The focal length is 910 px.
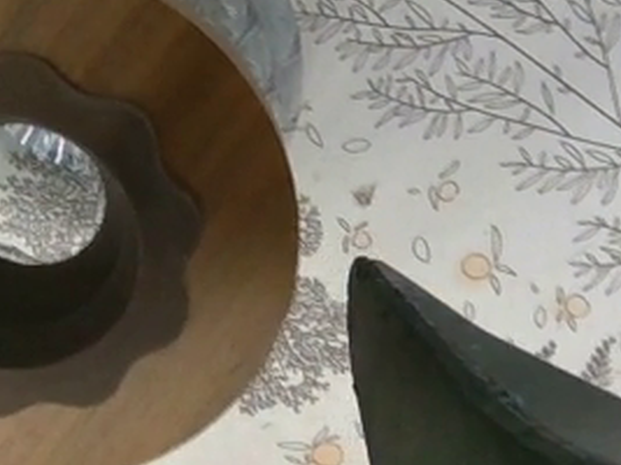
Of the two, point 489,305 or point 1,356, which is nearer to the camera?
point 1,356

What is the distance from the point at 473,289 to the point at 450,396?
0.192 m

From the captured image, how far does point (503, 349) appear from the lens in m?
0.107

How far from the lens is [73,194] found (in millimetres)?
260

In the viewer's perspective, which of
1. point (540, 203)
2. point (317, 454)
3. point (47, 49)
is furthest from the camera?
point (317, 454)

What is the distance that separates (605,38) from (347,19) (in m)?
0.070

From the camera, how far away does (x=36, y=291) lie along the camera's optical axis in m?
0.169

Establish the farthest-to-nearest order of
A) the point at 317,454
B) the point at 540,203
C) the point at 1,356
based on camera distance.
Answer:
the point at 317,454, the point at 540,203, the point at 1,356

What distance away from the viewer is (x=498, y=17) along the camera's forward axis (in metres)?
0.252

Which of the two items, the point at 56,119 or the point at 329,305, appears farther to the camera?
the point at 329,305

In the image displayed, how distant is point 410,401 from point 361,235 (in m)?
0.163

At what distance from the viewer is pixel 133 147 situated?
0.144 meters

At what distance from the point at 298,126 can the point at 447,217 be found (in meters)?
0.052

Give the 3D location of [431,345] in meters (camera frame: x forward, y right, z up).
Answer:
(0.106, 0.013, -0.012)

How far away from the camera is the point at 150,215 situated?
14.9 centimetres

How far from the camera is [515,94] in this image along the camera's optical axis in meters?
0.261

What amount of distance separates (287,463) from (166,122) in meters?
0.189

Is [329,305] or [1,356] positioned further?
[329,305]

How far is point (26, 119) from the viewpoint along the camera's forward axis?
142mm

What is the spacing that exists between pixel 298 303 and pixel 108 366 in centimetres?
12.7

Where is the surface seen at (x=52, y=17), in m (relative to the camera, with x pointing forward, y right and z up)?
(0.134, -0.040, 0.033)

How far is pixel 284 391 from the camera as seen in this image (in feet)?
0.968

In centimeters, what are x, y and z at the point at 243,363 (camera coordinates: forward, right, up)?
(16.2, -1.2, -2.3)
